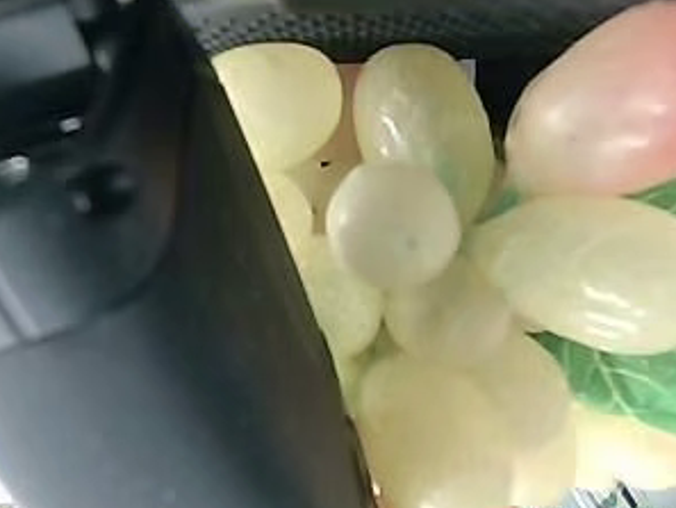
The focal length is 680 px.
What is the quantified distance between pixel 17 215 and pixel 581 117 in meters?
0.080

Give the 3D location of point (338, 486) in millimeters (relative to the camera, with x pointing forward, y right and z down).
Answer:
(89, 0, 30)

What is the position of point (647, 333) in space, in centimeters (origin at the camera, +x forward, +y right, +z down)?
(10.9, 4.9, 1.2)

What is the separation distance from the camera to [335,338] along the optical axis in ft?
0.362

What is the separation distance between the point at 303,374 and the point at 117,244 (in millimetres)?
30

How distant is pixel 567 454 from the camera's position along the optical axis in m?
0.114

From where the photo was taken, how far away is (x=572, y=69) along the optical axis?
103mm

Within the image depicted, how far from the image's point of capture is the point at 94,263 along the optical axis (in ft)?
0.189

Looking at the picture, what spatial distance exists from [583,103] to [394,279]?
0.125 feet

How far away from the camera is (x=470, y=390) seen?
0.356 ft

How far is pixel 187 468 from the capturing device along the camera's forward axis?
0.237 ft

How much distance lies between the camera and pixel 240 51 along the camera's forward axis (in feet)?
0.372

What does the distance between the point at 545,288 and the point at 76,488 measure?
7.4 cm

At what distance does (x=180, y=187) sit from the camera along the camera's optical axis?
0.060 meters

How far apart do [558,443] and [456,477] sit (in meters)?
0.020

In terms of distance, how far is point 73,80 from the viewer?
56 millimetres

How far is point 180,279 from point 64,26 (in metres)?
0.023

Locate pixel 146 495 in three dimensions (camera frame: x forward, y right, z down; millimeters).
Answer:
(73, -21, 26)
